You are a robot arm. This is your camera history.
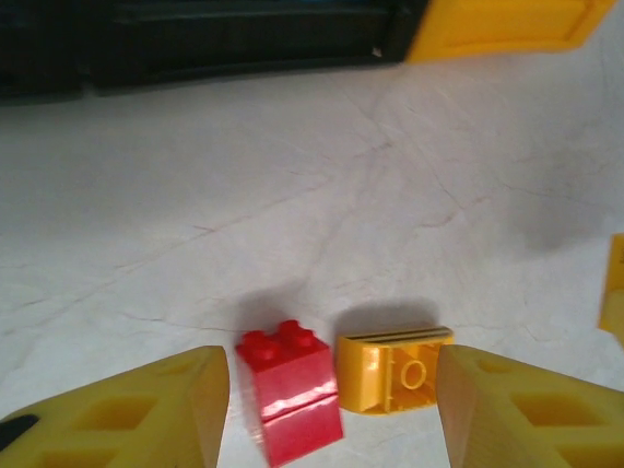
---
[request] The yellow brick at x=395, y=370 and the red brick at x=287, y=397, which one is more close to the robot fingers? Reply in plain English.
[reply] The hand is nearer to either the yellow brick at x=395, y=370 or the red brick at x=287, y=397, and that one is the red brick.
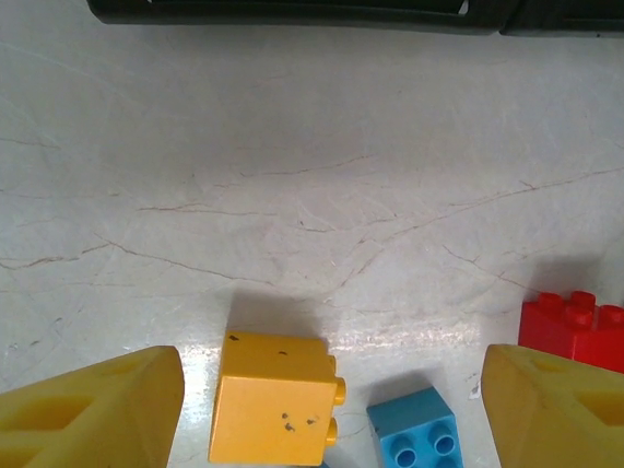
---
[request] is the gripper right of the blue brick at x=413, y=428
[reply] no
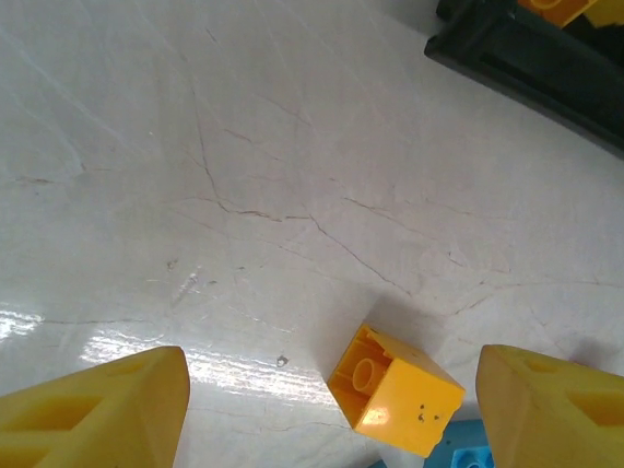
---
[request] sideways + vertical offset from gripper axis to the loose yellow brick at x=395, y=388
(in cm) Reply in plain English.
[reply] Lining up the fingers on the loose yellow brick at x=395, y=388 means moving them 2.4 cm to the right and 5.8 cm down.
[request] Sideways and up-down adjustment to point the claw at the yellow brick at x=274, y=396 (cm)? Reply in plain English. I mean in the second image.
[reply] Pointing the fingers straight at the yellow brick at x=274, y=396 calls for a shift of 1.8 cm to the left and 4.3 cm down.
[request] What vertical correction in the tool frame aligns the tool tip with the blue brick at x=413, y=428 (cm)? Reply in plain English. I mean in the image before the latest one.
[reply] The end-effector-frame vertical offset from the gripper line to the blue brick at x=413, y=428 comes out to 7.7 cm down.
